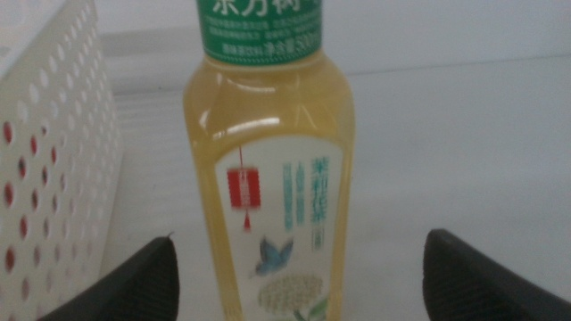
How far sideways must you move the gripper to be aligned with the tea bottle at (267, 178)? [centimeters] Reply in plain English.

That's 1.1 centimetres to the left.

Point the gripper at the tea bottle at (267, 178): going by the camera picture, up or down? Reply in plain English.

Up from the camera's view.

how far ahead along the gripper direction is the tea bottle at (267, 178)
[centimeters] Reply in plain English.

2.2 centimetres or so.

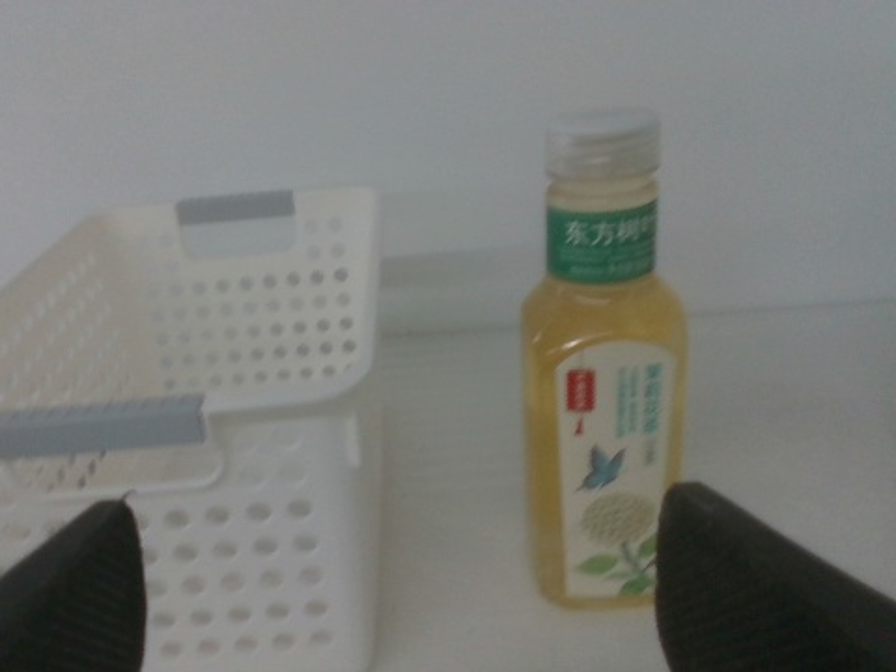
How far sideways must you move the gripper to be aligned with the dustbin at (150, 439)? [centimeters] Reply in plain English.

That's 7.6 centimetres to the left.

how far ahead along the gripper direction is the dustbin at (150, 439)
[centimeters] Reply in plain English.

14.2 centimetres or so.

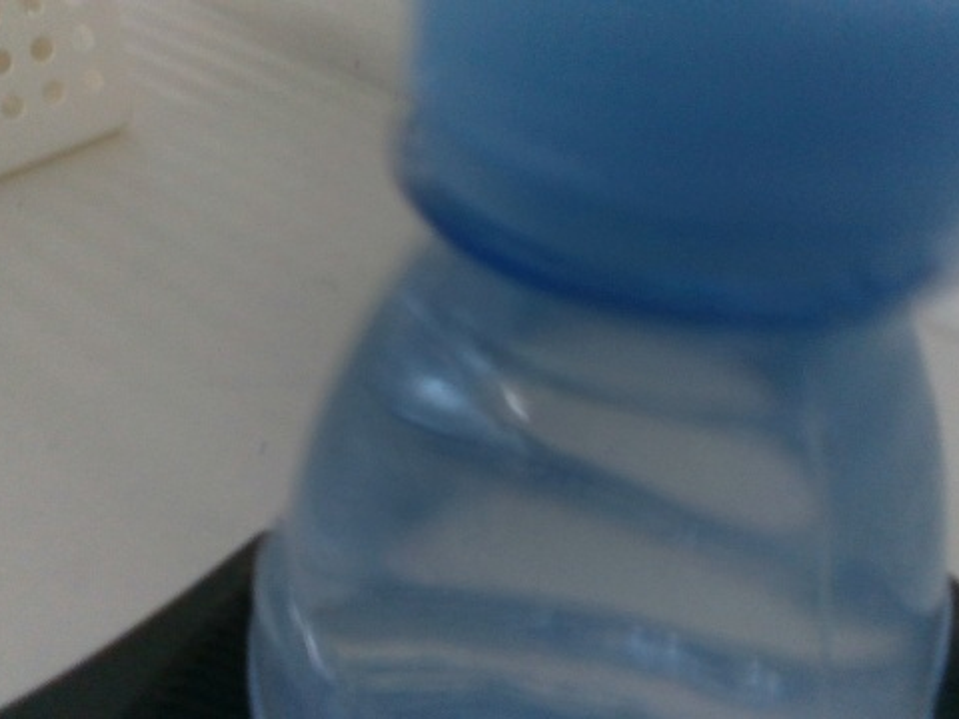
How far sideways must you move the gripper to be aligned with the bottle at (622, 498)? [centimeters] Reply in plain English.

That's 2.0 centimetres to the right.

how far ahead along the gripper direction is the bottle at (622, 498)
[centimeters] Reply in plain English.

10.0 centimetres or so.

